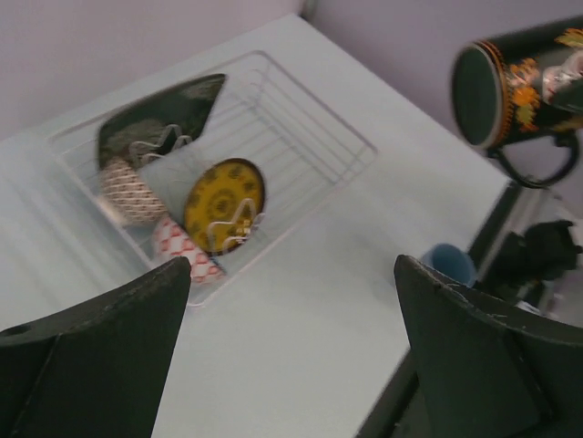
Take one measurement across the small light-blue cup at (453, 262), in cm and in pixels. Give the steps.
Actual size ≈ 7.7 cm
Edge pixels: (430, 250), (475, 274)
Apparent size = √((475 − 430)² + (274 − 250)²) = 51 px
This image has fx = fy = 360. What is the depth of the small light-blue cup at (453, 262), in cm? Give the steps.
Distance from the camera = focal length × actual size ÷ apparent size = 360 × 7.7 ÷ 51 = 54.4 cm
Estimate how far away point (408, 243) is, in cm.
65.8
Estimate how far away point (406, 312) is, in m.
0.132
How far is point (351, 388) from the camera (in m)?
0.506
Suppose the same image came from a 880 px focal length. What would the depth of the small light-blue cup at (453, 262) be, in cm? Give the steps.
Distance from the camera = focal length × actual size ÷ apparent size = 880 × 7.7 ÷ 51 = 132.9 cm
